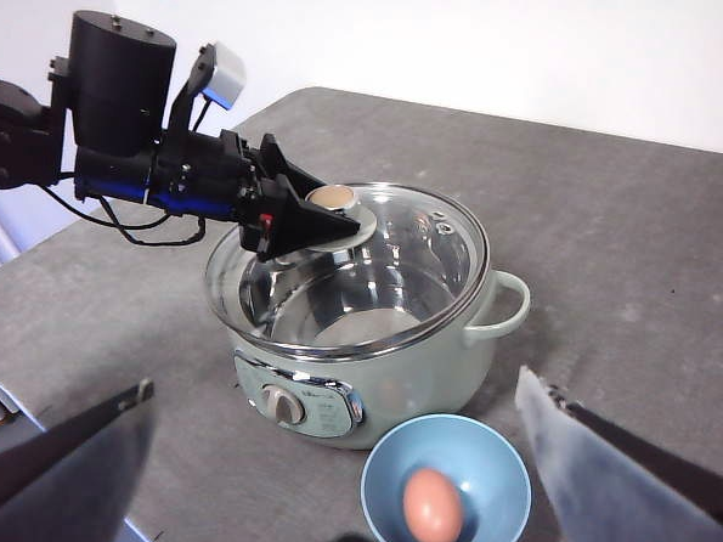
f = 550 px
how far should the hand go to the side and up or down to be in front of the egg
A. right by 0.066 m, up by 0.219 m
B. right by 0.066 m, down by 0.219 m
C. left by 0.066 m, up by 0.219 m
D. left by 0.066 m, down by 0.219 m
B.

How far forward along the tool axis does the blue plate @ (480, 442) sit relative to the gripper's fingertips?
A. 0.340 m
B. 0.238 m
B.

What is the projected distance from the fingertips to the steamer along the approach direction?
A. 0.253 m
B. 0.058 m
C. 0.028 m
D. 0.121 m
A.

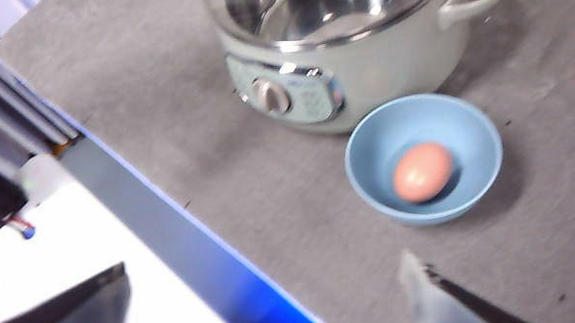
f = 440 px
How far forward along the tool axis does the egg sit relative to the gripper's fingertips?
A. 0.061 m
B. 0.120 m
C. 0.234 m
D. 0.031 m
C.

